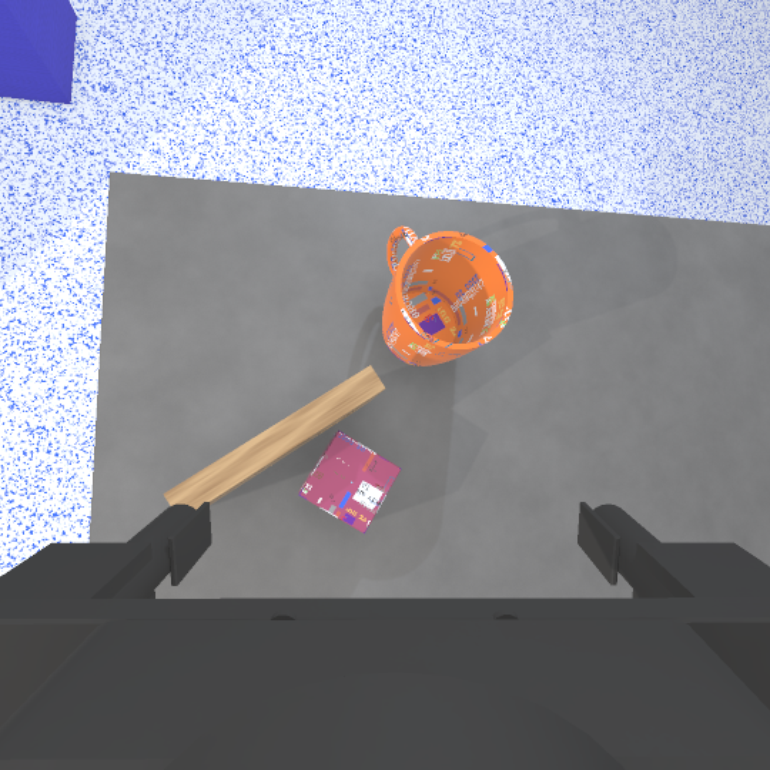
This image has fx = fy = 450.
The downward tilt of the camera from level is 76°.
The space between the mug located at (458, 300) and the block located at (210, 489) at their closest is 4.0 cm.
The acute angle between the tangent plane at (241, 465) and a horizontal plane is 0°.
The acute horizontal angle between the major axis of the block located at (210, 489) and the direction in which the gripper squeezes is 34°.
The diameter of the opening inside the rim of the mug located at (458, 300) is 9.0 cm.
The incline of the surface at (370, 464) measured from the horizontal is 0°.
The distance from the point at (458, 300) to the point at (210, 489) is 28.4 cm.
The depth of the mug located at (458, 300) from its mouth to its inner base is 10.6 cm.
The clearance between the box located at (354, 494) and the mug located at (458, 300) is 9.1 cm.
